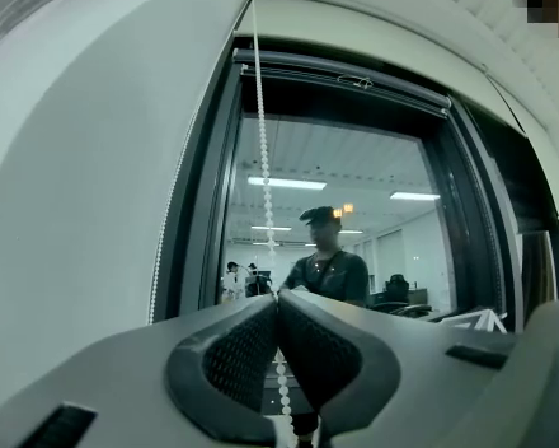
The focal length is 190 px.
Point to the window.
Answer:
[348,236]

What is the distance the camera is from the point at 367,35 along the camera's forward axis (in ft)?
1.598

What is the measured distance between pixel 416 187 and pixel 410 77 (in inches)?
134.06

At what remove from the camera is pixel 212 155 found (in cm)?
34.6

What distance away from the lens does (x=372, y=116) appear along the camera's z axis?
1.920ft

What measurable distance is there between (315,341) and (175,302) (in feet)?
0.869

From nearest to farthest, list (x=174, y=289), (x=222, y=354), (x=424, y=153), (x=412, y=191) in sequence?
1. (x=222, y=354)
2. (x=174, y=289)
3. (x=424, y=153)
4. (x=412, y=191)

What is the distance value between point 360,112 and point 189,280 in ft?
2.304

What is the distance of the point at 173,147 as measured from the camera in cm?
27.4

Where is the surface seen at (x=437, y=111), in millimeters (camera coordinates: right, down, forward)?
(622, -417, 545)

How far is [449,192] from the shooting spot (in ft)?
1.897

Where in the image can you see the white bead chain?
[264, 153]

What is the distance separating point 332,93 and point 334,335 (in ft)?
2.110

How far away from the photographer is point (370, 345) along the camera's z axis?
0.192 feet

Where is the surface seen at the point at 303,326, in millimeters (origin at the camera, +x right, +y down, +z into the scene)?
(12, 50, 89)

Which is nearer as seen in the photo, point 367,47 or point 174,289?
point 174,289

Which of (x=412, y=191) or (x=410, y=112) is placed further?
(x=412, y=191)

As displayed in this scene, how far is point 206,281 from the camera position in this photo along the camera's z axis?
0.302 m

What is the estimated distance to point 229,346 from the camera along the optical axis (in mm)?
69
